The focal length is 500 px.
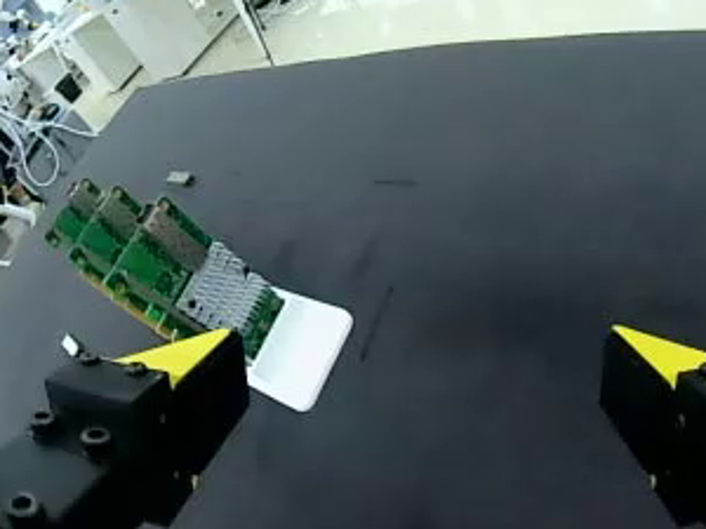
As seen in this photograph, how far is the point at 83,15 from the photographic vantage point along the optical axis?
8.447ft

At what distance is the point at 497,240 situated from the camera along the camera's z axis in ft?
1.056

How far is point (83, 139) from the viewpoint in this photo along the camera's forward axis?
2.403 metres

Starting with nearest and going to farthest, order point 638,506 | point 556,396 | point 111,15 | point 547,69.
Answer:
point 638,506, point 556,396, point 547,69, point 111,15

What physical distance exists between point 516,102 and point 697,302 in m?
0.226

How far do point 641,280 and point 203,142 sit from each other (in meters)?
0.546

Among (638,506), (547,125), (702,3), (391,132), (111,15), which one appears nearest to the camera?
(638,506)

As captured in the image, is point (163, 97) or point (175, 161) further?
point (163, 97)

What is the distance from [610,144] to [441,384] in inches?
7.91

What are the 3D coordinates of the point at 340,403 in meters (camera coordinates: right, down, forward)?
(-0.011, 0.092, 0.322)

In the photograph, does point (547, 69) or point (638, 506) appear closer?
point (638, 506)

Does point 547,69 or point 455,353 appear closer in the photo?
point 455,353

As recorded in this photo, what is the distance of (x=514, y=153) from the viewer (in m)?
0.351

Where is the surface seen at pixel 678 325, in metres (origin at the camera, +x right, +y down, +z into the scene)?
(0.171, 0.041, 0.227)

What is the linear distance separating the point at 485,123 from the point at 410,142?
69 millimetres

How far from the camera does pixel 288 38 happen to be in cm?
270.4

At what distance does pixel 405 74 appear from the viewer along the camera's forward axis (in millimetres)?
475

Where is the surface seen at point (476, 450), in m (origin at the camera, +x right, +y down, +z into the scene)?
(0.064, 0.106, 0.259)

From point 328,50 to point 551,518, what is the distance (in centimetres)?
247.2

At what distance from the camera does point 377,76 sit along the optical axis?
19.63 inches

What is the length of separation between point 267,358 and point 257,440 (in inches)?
2.42

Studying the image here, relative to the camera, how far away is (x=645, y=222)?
26.7 cm

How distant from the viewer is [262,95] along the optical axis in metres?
0.610
